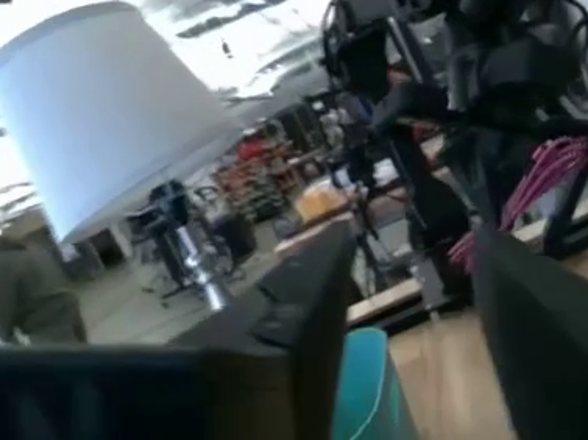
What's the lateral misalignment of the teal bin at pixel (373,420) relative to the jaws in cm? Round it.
Left: 1 centimetre.

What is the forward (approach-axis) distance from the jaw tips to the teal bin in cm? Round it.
18 centimetres.

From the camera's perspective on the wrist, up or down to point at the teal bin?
Down.

